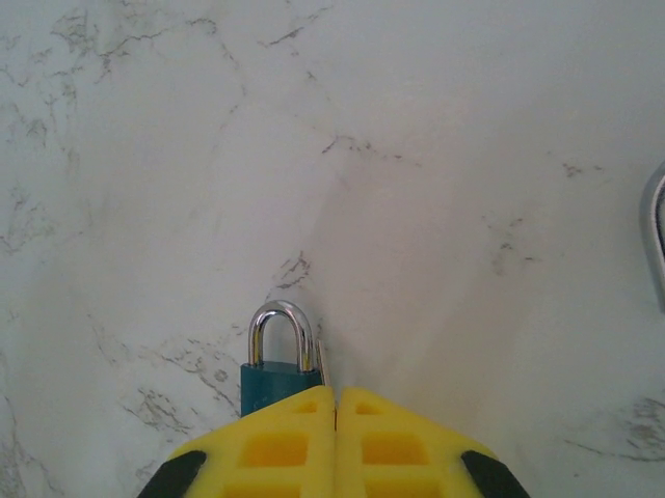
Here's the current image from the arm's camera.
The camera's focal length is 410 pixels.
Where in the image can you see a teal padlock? (x=271, y=382)
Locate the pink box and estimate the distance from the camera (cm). The camera can't see the pink box from here.
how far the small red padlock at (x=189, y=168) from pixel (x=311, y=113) I can't tell, because I don't see any small red padlock.
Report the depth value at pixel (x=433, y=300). About 9.4 cm.
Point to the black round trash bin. I can't answer that: there isn't a black round trash bin in the photo.
